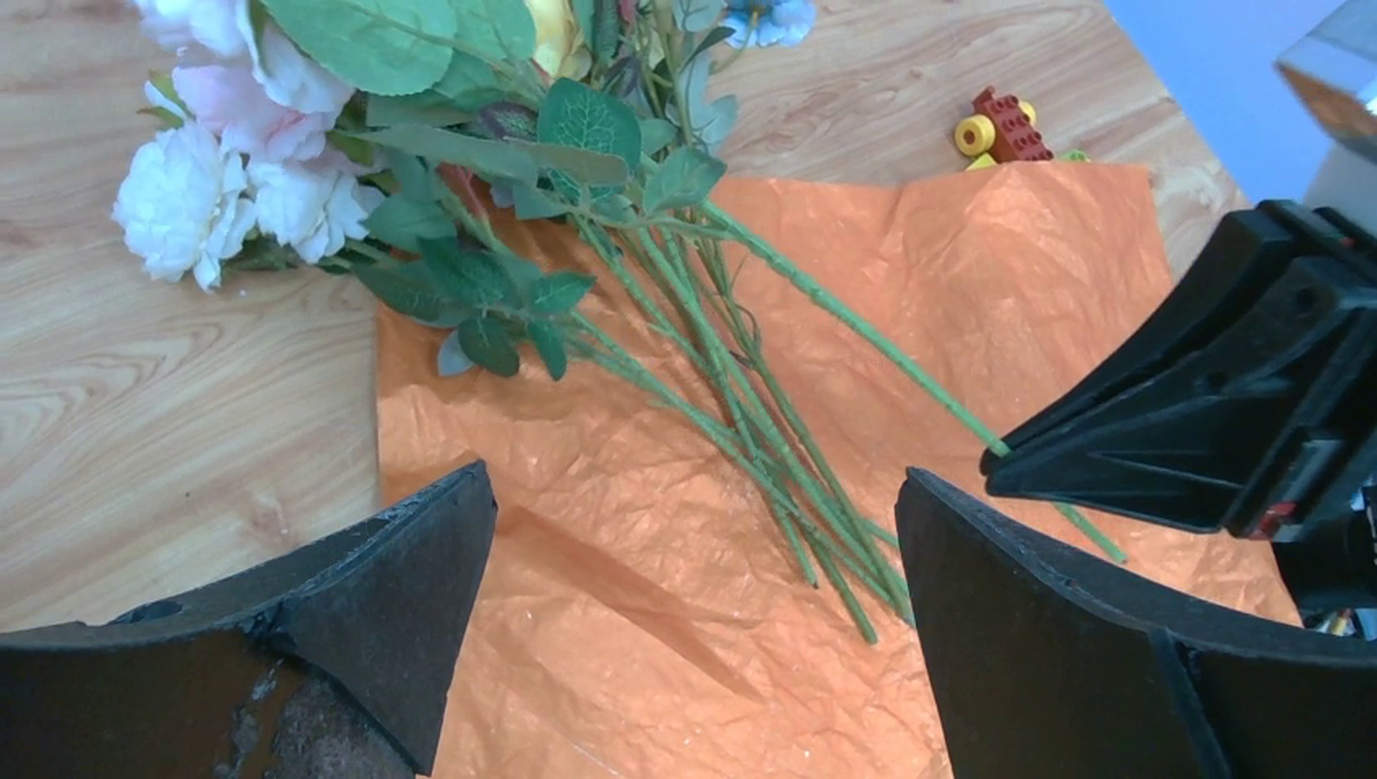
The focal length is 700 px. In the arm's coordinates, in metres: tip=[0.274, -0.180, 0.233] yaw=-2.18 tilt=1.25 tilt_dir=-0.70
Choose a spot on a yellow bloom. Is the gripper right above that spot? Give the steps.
Yellow bloom: pixel (561, 57)
Spot straight below the gripper: (575, 573)
Gap right in the picture ≈ -0.033 m
Gap up in the picture ≈ 0.231 m
Picture right, in the arm's axes = (cos(yaw), sin(yaw)) = (cos(-2.18), sin(-2.18)) = (-0.572, -0.820)
Picture up, in the arm's axes = (-sin(yaw), cos(yaw)) = (0.820, -0.572)
Move = gap right * picture right + gap up * picture up = -0.033 * (-0.572, -0.820) + 0.231 * (0.820, -0.572) = (0.208, -0.105) m
Target = tip + move = (0.274, -0.180) + (0.208, -0.105) = (0.482, -0.285) m
Distance to move = sqrt(0.208^2 + (-0.105)^2) = 0.233 m
Lined up (within 0.02 m)? 0.233 >= 0.02, so no
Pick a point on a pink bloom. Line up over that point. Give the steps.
Pink bloom: pixel (265, 129)
Spot straight below the gripper: (575, 573)
Gap right in the picture ≈ -0.156 m
Gap up in the picture ≈ 0.178 m
Picture right, in the arm's axes = (cos(yaw), sin(yaw)) = (cos(-2.18), sin(-2.18)) = (-0.572, -0.820)
Picture up, in the arm's axes = (-sin(yaw), cos(yaw)) = (0.820, -0.572)
Move = gap right * picture right + gap up * picture up = -0.156 * (-0.572, -0.820) + 0.178 * (0.820, -0.572) = (0.235, 0.026) m
Target = tip + move = (0.274, -0.180) + (0.235, 0.026) = (0.509, -0.154) m
Distance to move = sqrt(0.235^2 + 0.026^2) = 0.236 m
Already lined up (within 0.02 m)? 0.236 >= 0.02, so no
